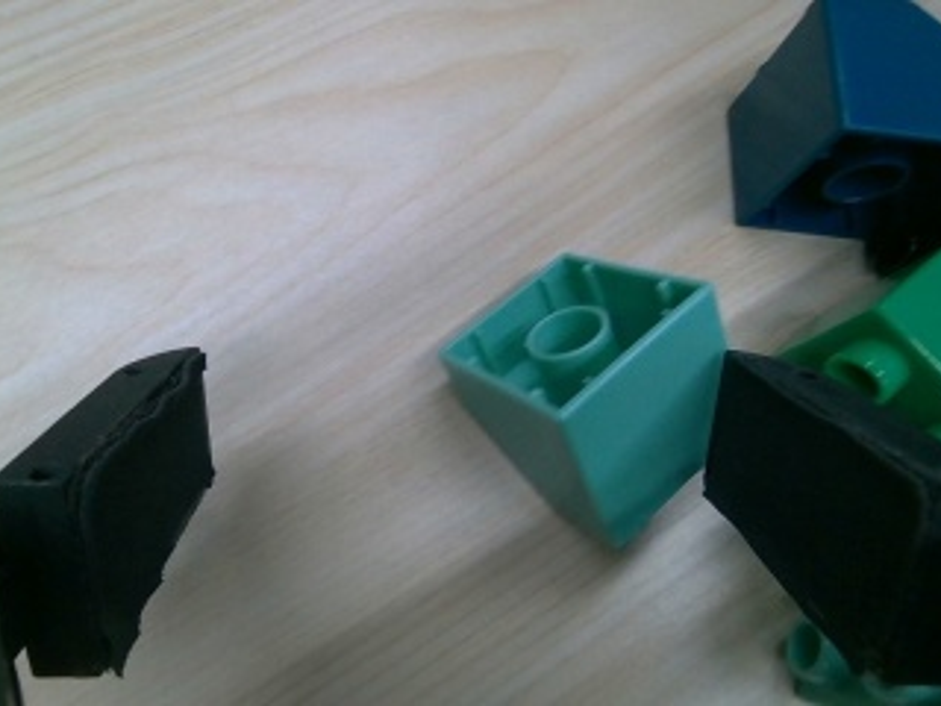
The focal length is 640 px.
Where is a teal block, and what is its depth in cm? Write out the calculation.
Position in the image: (583, 369)
Endpoints: (530, 280), (696, 471)
Apparent span = sqrt((696 - 530)**2 + (471 - 280)**2) = 253 px
Actual span ~ 3.7 cm
Depth = focal length * actual span / apparent span = 640 * 3.7 / 253 = 9.4 cm
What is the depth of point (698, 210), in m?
0.132
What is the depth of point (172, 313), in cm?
12.0
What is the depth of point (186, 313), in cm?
12.0
